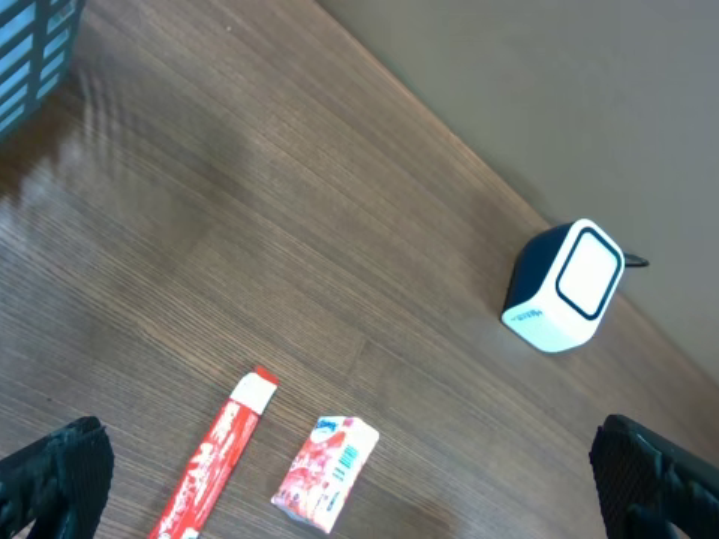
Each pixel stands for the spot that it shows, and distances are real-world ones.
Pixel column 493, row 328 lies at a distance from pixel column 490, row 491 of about 16.0 cm.
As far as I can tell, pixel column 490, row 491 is 45.8 cm from the camera.
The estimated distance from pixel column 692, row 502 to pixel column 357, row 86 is 49.3 cm.
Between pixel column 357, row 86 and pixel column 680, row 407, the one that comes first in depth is pixel column 357, row 86.
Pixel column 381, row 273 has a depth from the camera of 45.7 cm.
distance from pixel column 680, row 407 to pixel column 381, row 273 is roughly 51.7 cm
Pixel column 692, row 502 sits 6.8 cm from the camera.
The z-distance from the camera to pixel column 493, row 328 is 51.9 cm.
